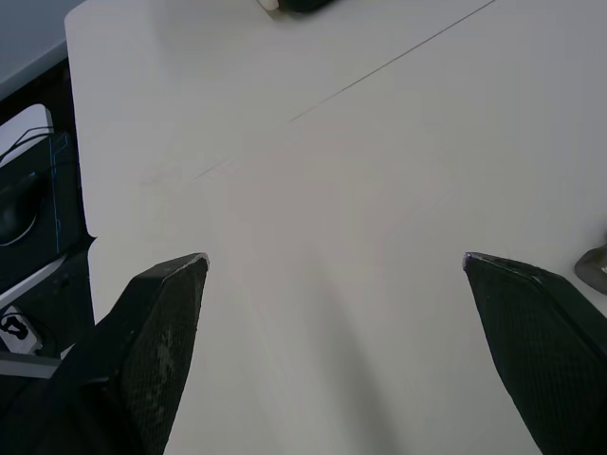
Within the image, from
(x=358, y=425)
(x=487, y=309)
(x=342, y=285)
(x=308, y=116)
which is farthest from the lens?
(x=308, y=116)

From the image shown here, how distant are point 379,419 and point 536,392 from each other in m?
0.119

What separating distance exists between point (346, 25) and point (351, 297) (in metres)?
0.237

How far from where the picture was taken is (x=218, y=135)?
1.023ft

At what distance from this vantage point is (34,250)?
0.516m

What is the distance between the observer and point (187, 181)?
0.988 ft

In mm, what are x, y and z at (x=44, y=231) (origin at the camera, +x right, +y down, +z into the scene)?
(-375, 4, 526)

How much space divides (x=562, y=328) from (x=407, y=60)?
0.257 metres

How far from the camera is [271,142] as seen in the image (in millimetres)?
286

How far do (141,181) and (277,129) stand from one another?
13.0 centimetres

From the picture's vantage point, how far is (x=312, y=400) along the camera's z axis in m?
0.191

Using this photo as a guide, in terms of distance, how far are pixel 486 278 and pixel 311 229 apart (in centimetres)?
15.1

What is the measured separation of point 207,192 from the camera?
28.7 cm

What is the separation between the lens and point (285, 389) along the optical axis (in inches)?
7.78

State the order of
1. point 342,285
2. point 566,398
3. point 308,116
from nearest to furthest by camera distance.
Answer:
point 566,398 < point 342,285 < point 308,116

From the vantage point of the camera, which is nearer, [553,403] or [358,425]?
[553,403]

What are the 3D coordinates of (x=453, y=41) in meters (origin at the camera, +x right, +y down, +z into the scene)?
(0.106, -0.136, 0.268)

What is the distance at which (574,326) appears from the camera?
62 millimetres

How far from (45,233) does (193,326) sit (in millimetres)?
555

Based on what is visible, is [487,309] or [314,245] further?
[314,245]

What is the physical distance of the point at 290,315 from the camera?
21.5 cm

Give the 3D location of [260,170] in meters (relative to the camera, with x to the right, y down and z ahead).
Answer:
(-0.034, -0.044, 0.277)
